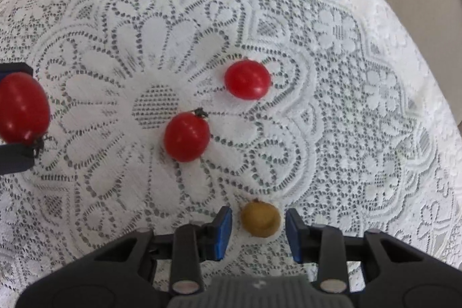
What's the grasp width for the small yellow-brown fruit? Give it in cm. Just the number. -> 3.1
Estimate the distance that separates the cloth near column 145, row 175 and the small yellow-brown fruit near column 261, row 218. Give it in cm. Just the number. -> 8.7
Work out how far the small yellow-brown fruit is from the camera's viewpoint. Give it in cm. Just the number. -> 17.2
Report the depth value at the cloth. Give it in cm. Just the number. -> 16.6
